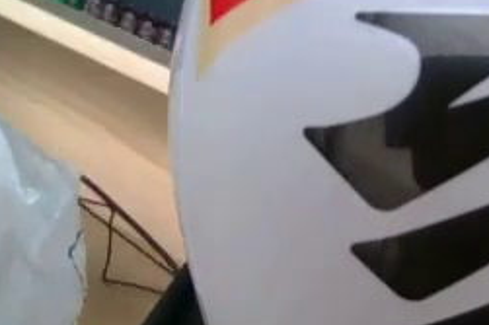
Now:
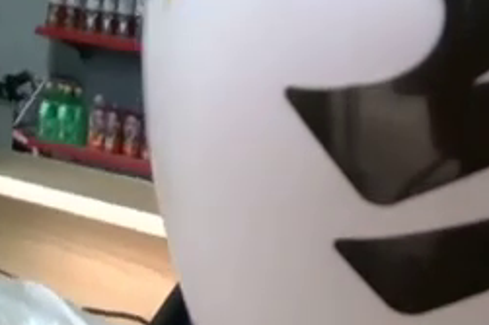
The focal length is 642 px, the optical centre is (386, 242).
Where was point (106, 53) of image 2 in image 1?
out of view
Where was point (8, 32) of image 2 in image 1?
out of view
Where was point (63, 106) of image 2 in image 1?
out of view
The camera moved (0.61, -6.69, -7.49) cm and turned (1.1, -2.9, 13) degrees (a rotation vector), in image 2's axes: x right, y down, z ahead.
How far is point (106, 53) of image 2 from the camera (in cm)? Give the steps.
Same point in image 1: out of view, so can't triangulate
Depth by eye: about 204.7 cm
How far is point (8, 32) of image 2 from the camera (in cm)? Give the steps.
Same point in image 1: out of view, so can't triangulate
Depth by eye: about 214.2 cm
